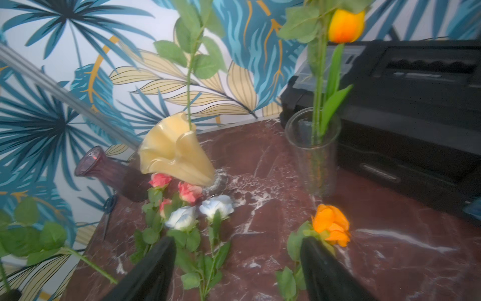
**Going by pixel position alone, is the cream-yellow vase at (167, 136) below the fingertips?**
no

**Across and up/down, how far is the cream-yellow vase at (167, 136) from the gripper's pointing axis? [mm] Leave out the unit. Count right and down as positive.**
-176, 78

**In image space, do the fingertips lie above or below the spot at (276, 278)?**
above

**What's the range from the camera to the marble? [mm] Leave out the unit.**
286

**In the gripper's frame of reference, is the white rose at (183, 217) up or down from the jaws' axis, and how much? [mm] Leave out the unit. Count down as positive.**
267

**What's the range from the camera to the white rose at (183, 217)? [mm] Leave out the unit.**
449

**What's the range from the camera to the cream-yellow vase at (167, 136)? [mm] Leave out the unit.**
427

